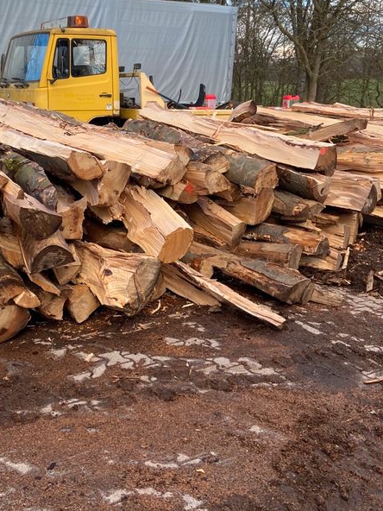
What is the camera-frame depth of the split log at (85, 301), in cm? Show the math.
Edges: (69, 288), (91, 316)
Physical size across the line of sight ≈ 28.5 cm
Apparent size = sqrt((91 - 69)^2 + (316 - 288)^2) = 36 px
Focal length ≈ 580 px
Depth = focal length * physical size / apparent size = 580 * 28.5 / 36 = 459.2 cm
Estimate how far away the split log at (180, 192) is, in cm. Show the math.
Edges: (158, 189), (198, 195)
Physical size across the line of sight ≈ 35.2 cm
Apparent size = sqrt((198 - 158)^2 + (195 - 189)^2) = 40 px
Depth = focal length * physical size / apparent size = 580 * 35.2 / 40 = 510.4 cm
